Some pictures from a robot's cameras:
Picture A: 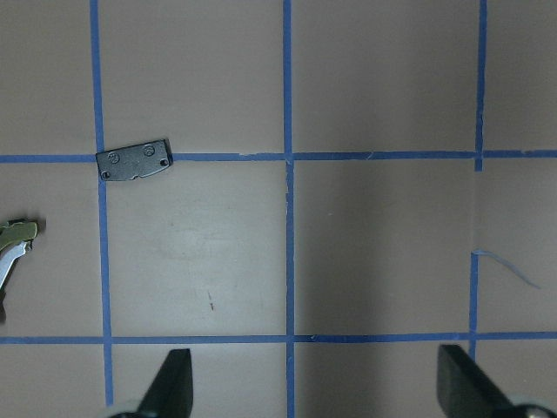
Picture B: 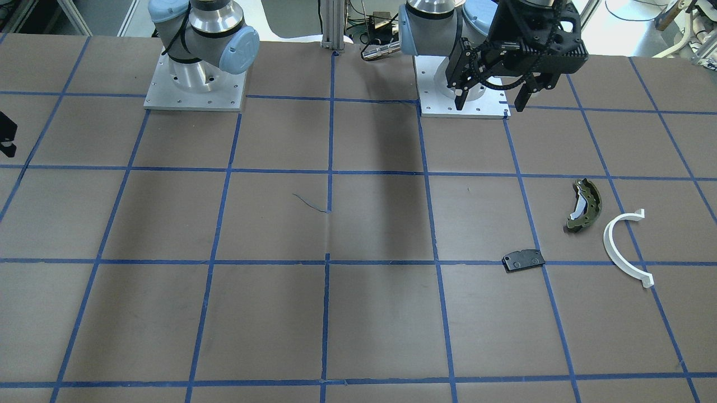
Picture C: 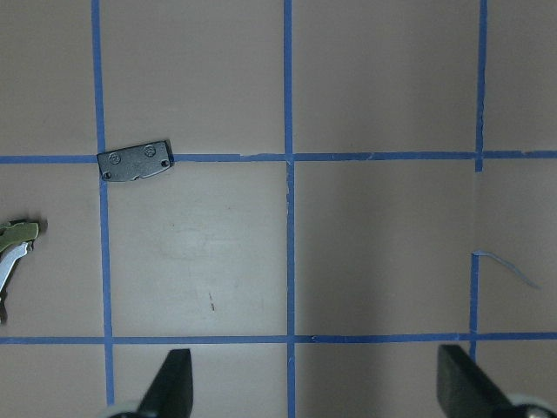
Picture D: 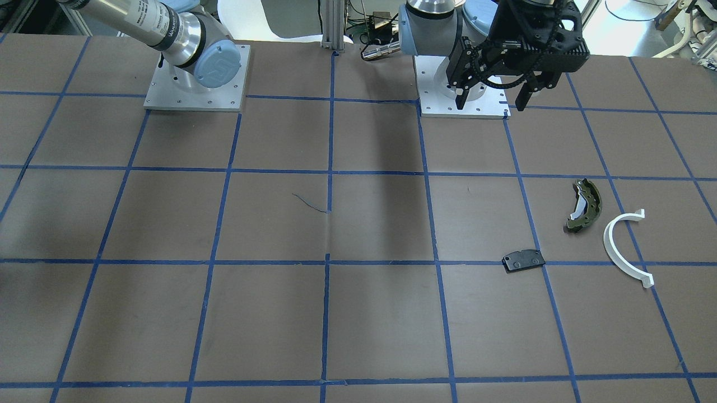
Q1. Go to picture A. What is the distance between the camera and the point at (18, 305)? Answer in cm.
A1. 52.9 centimetres

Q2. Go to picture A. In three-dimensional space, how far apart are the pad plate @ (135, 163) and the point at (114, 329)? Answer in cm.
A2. 22.1 centimetres

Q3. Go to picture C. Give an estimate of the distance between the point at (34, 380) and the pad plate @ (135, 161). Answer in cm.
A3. 32.7 centimetres

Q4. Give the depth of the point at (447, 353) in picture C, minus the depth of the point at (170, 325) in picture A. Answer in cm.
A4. -39.5 centimetres

